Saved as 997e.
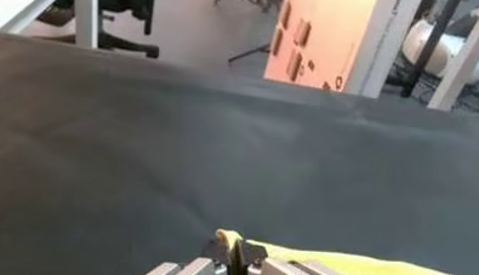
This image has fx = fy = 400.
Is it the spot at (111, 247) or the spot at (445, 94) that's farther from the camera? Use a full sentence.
Comparing the spot at (445, 94) and the spot at (111, 247), the more distant object is the spot at (445, 94).
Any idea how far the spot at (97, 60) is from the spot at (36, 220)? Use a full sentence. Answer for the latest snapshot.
From the spot at (97, 60) to the spot at (36, 220) it is 7.5 inches.
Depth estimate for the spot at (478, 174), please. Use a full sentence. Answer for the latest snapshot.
The depth of the spot at (478, 174) is 13.7 inches.
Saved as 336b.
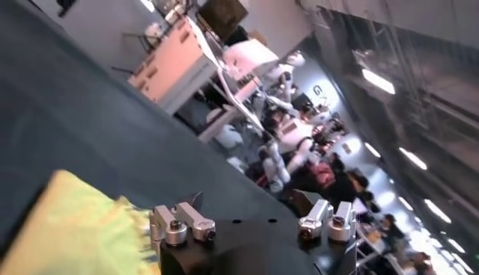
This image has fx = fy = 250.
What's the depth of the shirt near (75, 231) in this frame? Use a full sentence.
From the lens, the shirt near (75, 231) is about 9.3 inches away.
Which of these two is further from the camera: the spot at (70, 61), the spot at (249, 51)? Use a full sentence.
Looking at the spot at (70, 61) and the spot at (249, 51), the one further back is the spot at (249, 51).
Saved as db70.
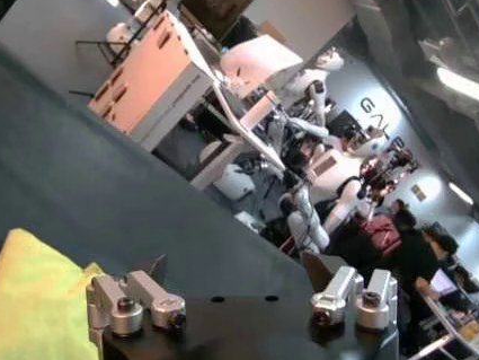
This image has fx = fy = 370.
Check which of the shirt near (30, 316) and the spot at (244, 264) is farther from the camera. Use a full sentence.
Of the shirt near (30, 316) and the spot at (244, 264), the more distant from the viewpoint is the spot at (244, 264).
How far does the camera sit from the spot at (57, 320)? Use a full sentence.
The distance between the camera and the spot at (57, 320) comes out to 10.9 inches.
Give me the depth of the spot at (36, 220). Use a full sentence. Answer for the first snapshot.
Seen from the camera, the spot at (36, 220) lies at a depth of 8.3 inches.
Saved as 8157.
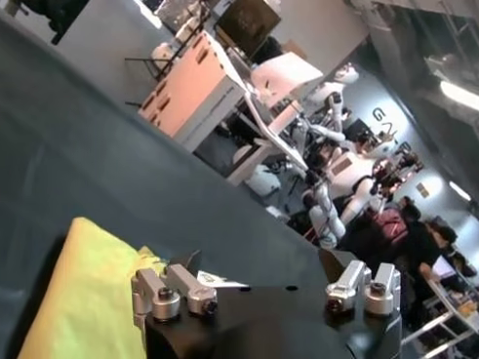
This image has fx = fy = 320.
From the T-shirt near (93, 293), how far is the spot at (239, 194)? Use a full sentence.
From the T-shirt near (93, 293) to the spot at (239, 194) it is 18.9 inches.
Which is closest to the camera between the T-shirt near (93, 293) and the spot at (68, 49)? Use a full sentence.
The T-shirt near (93, 293) and the spot at (68, 49) differ in depth, and the closer of them is the T-shirt near (93, 293).
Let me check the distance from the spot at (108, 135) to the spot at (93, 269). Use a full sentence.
The direct distance between the spot at (108, 135) and the spot at (93, 269) works out to 10.7 inches.
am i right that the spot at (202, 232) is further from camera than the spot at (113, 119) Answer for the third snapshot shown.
no
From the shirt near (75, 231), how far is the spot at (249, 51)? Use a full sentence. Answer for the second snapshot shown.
The Euclidean distance from the shirt near (75, 231) to the spot at (249, 51) measures 110.1 inches.
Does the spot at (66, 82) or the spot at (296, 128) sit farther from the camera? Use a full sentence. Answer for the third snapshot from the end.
Looking at the spot at (66, 82) and the spot at (296, 128), the one further back is the spot at (296, 128).
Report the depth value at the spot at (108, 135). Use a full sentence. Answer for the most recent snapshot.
The picture puts the spot at (108, 135) at a depth of 19.7 inches.
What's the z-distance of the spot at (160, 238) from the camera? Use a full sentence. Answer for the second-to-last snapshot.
Along the camera's viewing axis, the spot at (160, 238) is 20.4 inches out.
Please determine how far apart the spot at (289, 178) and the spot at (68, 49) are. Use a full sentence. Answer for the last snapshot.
The actual distance between the spot at (289, 178) and the spot at (68, 49) is close to 111.3 inches.
